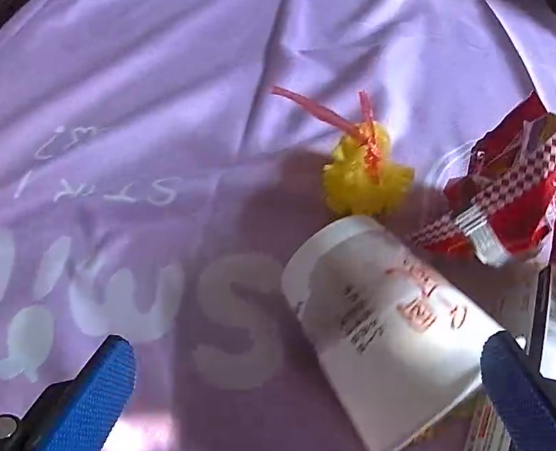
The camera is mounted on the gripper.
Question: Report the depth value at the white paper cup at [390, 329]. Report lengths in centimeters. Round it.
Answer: 13 centimeters

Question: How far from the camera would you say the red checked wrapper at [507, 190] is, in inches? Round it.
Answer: 5 inches

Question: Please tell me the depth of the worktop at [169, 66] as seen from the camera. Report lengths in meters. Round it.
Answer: 0.30 meters

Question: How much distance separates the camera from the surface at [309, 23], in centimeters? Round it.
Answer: 34 centimeters

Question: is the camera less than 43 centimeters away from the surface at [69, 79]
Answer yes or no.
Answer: yes

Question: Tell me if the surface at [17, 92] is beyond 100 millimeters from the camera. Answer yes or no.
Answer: yes

